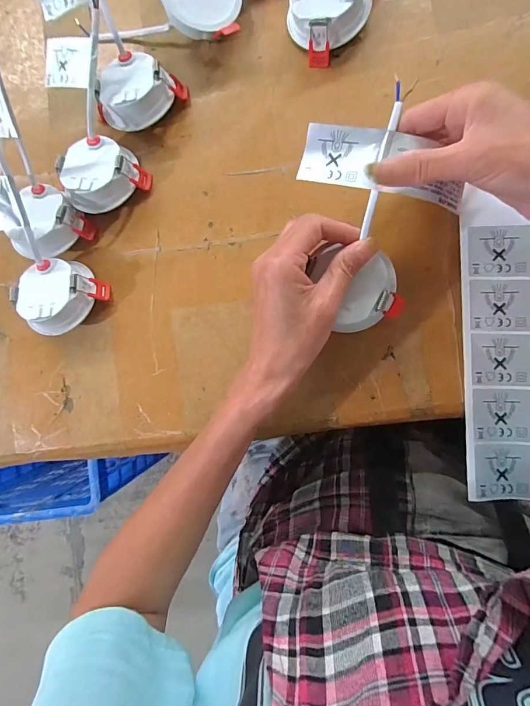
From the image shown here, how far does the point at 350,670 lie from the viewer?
189 millimetres

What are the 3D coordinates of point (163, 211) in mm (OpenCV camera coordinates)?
(-96, -135, 346)

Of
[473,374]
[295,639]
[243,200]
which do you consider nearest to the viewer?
[295,639]

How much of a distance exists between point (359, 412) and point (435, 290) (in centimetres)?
11.8

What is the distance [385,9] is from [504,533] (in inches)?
18.10

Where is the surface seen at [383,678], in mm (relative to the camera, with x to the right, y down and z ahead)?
(54, 146, 184)

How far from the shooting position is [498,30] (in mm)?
291

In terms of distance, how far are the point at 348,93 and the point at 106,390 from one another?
1.138 ft

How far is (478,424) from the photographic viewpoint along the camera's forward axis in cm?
29.4

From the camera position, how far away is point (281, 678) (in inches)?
7.46

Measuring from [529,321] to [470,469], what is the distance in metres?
0.122

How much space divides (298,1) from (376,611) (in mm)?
441

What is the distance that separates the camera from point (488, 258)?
290 mm

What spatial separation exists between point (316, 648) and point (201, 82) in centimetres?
43.2

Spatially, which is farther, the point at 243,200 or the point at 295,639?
the point at 243,200

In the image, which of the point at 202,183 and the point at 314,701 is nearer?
the point at 314,701

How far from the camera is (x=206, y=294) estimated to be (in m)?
0.339

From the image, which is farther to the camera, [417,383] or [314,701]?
[417,383]

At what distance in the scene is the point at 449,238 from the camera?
0.300 m

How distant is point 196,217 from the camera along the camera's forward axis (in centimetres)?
33.8

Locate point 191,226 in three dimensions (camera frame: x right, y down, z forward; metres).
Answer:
(-0.068, -0.118, 0.340)

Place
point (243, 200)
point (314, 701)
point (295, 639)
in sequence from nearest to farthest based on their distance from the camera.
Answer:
point (314, 701) < point (295, 639) < point (243, 200)

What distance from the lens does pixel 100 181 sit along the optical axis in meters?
0.323
